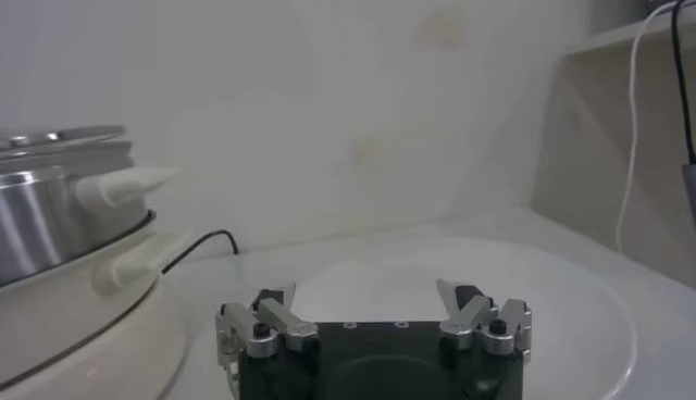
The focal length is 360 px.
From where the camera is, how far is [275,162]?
600 mm

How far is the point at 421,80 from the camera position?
58.3cm

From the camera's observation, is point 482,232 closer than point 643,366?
No

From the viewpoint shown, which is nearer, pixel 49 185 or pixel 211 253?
pixel 49 185

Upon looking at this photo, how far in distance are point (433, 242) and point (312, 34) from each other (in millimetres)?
367

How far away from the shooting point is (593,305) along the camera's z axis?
0.998 ft

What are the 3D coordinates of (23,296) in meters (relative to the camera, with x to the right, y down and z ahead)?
(-0.197, 0.054, 0.213)

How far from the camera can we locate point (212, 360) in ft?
1.153

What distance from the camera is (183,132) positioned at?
0.581 metres

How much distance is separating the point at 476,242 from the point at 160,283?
1.187ft

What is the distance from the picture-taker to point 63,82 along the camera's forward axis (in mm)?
562

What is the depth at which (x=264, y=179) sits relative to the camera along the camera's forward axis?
1.989 feet

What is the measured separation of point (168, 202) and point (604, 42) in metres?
0.711

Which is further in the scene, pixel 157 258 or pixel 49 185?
pixel 157 258

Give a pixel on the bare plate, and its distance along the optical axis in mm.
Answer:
(567,294), 337 mm

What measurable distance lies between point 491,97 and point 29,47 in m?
0.731

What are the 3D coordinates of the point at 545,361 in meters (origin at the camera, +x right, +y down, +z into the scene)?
(0.150, 0.120, 0.275)

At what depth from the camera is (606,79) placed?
0.596 m
